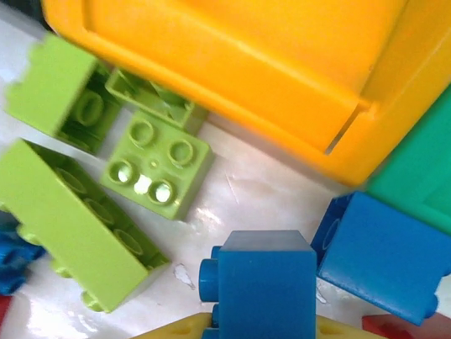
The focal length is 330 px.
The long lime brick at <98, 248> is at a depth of 11 centimeters.
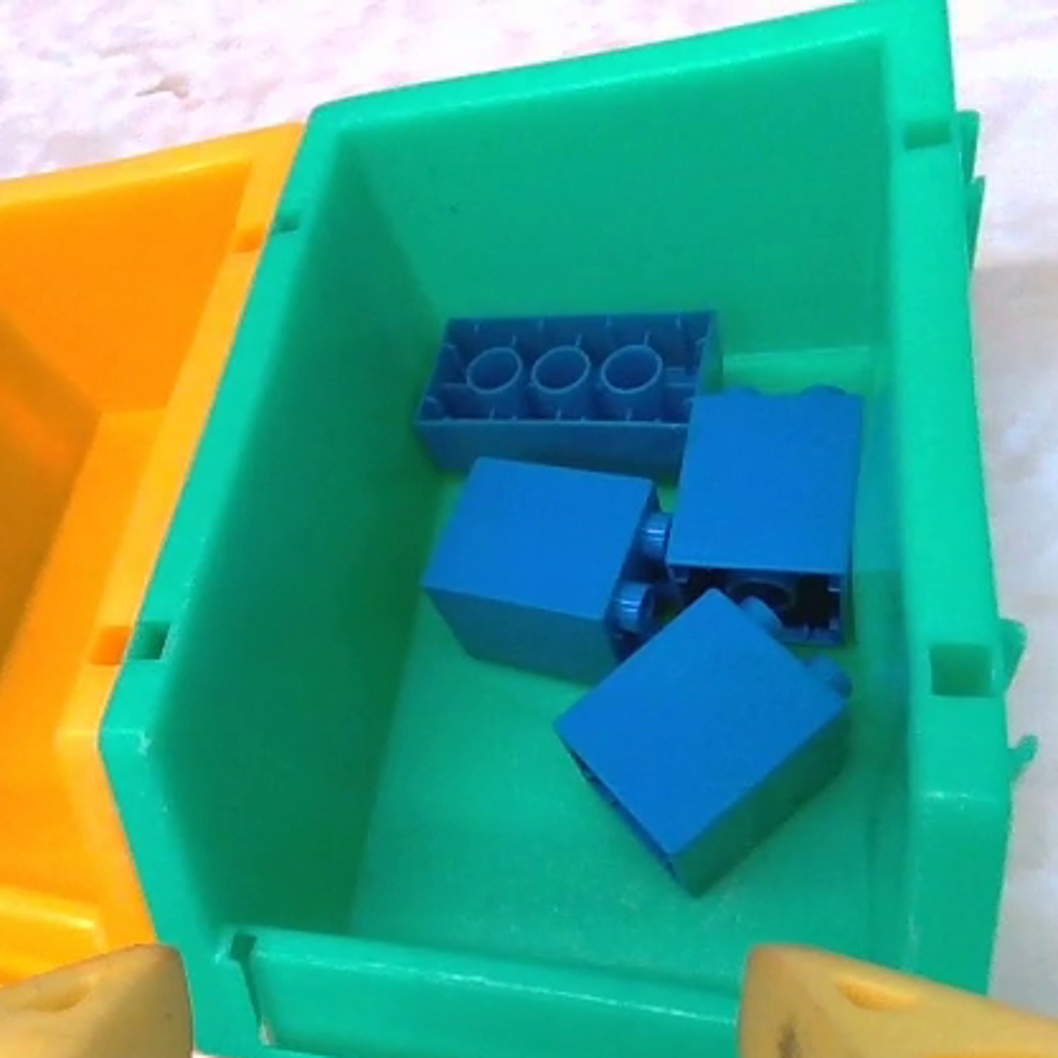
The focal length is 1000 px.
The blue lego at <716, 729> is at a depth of 17 centimeters.
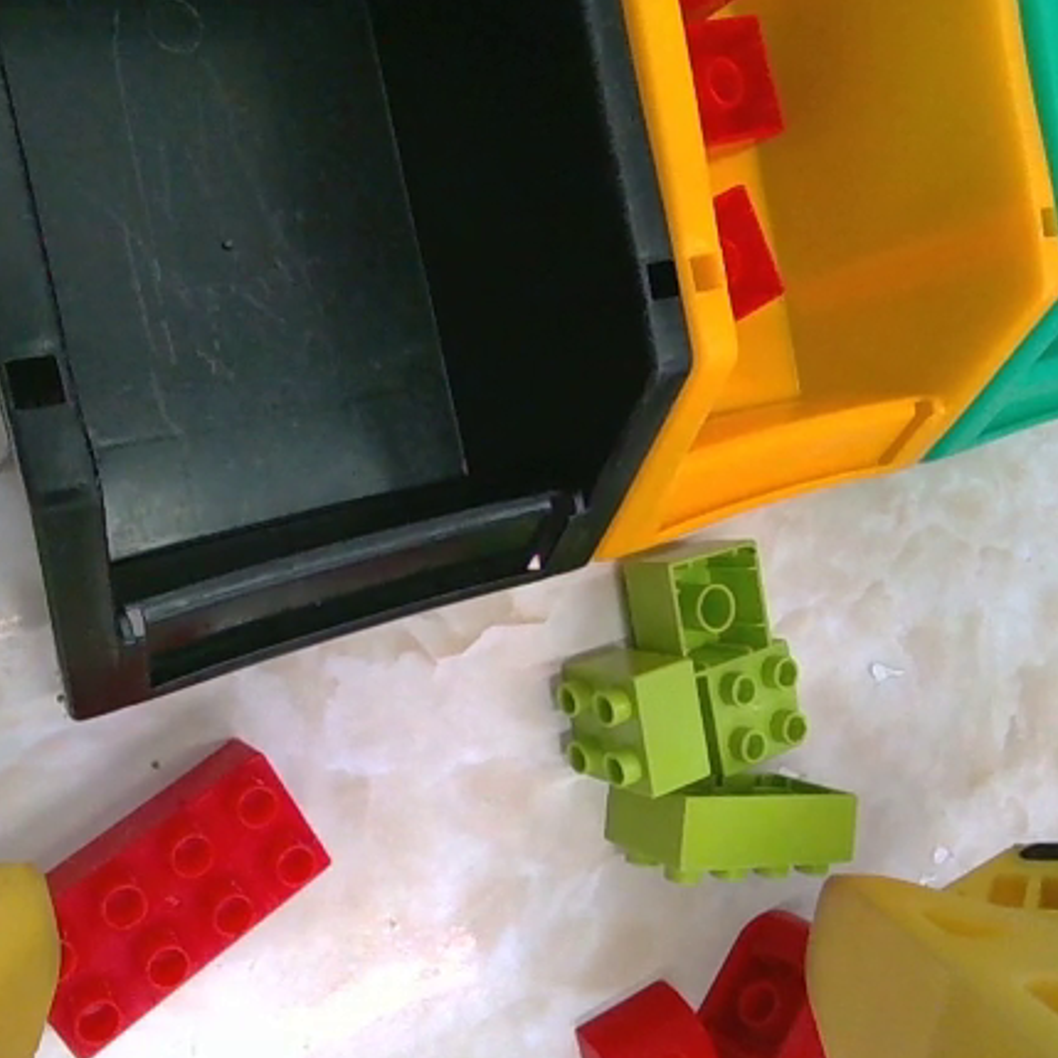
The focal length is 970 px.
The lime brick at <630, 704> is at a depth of 24 centimeters.
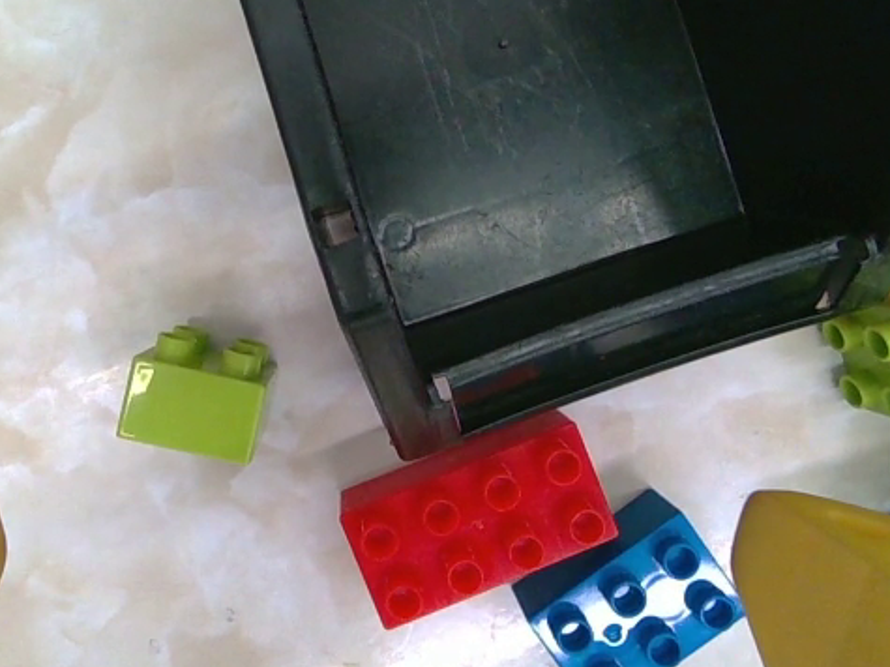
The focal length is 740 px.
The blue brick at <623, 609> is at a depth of 18 centimeters.
